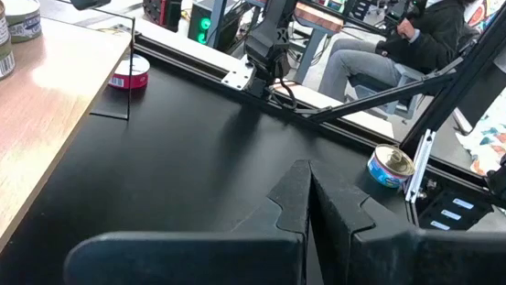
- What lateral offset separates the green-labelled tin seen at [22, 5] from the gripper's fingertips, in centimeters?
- Left: 32.3 cm.
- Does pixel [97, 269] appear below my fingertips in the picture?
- Yes.
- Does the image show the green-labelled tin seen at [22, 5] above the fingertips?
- Yes.
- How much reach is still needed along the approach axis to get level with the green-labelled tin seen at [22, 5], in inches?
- 11.0 in.
